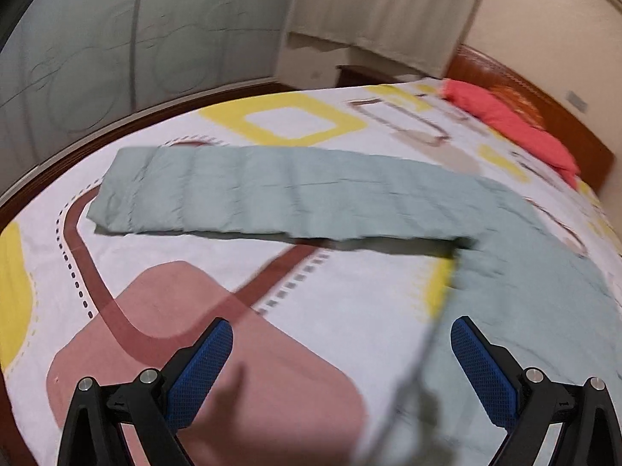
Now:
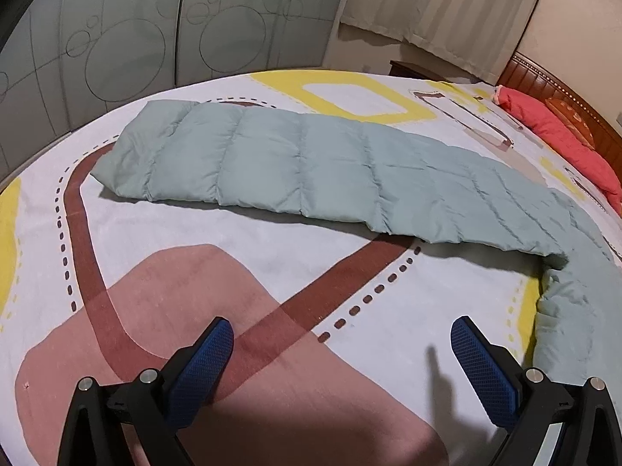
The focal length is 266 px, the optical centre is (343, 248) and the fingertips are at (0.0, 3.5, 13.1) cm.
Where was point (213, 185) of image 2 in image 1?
[179, 217]
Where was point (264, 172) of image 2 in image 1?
[213, 204]
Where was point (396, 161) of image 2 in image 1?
[315, 179]
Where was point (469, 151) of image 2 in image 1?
[389, 157]
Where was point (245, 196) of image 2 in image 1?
[201, 223]
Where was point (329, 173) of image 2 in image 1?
[260, 198]
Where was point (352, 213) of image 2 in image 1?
[276, 227]
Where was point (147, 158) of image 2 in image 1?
[127, 200]
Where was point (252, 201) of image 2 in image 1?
[206, 226]
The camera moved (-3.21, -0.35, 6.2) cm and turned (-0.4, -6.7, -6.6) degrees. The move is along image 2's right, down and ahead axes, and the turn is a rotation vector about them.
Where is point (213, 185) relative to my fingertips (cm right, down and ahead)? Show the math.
Match in image 1: (179, 217)
Lens distortion: too large to triangulate
Depth ≈ 14.3 cm
Right of the camera ≈ -7.9 cm
Down from the camera ≈ -3.9 cm
From the fingertips = (right, down, depth) - fingertips = (-7.9, -3.9, 14.3) - (0.0, 3.5, 13.1) = (-7.9, -7.4, 1.2) cm
Is that point where the fingertips would close? no
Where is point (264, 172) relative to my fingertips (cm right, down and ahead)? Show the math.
Match in image 1: (213, 204)
Lens distortion: too large to triangulate
Depth ≈ 15.9 cm
Right of the camera ≈ -5.0 cm
Down from the camera ≈ -4.9 cm
From the fingertips = (right, down, depth) - fingertips = (-5.0, -4.9, 15.9) - (0.0, 3.5, 13.1) = (-5.0, -8.4, 2.8) cm
Is that point where the fingertips would close? no
